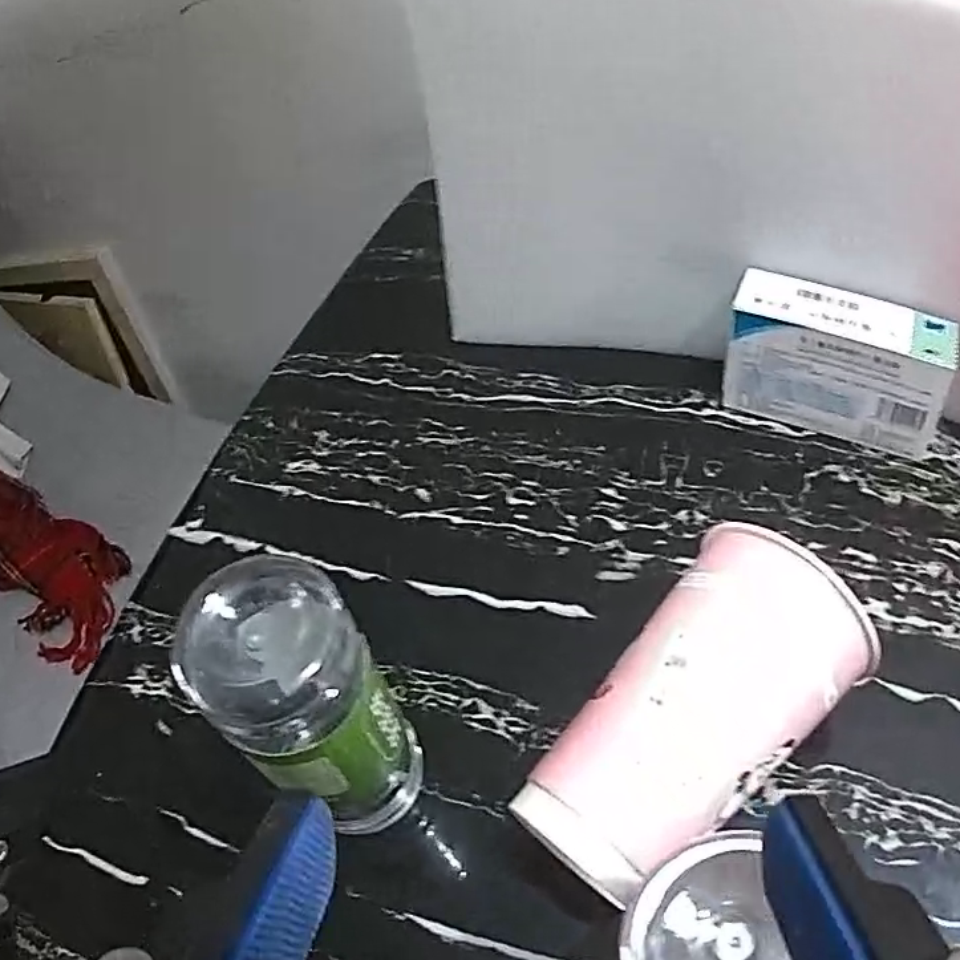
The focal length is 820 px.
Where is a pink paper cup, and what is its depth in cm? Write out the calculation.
Position in the image: (761, 636)
Endpoints: (549, 845), (825, 566)
Size in pixels = √((825 - 549)² + (845 - 566)²) = 392 px
True size ≈ 14.4 cm
Depth = focal length × true size / size in pixels = 820 × 14.4 / 392 = 30.1 cm
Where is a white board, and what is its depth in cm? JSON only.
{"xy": [651, 128], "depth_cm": 36.8}
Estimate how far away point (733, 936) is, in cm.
19.5
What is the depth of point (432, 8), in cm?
33.2
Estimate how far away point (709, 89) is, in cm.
33.7
